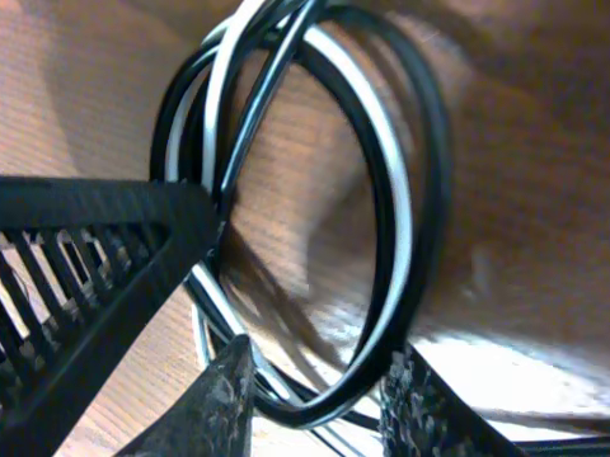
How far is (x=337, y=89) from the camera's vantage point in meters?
0.088

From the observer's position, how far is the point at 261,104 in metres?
0.096

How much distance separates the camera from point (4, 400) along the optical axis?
0.070 m

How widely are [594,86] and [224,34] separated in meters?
0.077

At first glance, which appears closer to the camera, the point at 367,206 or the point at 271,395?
the point at 367,206

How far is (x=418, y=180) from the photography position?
8.6 centimetres

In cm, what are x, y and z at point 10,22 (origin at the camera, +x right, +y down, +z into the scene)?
(-10.1, -7.1, 13.9)

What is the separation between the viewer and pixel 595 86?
0.069 m

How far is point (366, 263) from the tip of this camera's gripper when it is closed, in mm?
30

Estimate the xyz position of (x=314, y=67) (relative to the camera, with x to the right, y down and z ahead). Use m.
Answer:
(0.002, -0.035, 0.089)

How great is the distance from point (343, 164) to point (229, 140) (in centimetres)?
3.2

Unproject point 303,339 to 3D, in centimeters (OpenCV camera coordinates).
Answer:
(0.0, 3.2, 11.8)

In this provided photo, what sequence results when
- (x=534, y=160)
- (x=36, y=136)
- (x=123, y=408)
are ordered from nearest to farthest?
(x=534, y=160)
(x=36, y=136)
(x=123, y=408)

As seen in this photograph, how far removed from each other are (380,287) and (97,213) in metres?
0.063

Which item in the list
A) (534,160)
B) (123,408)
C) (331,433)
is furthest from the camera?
(123,408)

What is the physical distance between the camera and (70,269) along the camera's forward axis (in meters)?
0.081

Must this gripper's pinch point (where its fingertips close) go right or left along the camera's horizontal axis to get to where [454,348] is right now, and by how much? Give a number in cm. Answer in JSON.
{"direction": "right", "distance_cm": 3.5}

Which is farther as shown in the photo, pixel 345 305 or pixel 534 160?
pixel 345 305

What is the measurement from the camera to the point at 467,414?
2.39 inches

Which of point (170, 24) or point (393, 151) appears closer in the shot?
point (393, 151)

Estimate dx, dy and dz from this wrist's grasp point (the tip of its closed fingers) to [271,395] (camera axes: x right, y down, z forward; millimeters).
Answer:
(-10, 16, 29)

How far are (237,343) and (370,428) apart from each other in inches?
1.93

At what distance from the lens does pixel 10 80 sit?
149mm

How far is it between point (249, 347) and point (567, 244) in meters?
0.072

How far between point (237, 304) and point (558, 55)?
3.91 inches

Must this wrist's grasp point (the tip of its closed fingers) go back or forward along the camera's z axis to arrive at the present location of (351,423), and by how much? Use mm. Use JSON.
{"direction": "forward", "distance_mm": 20}

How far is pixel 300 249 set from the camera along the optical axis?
108 mm
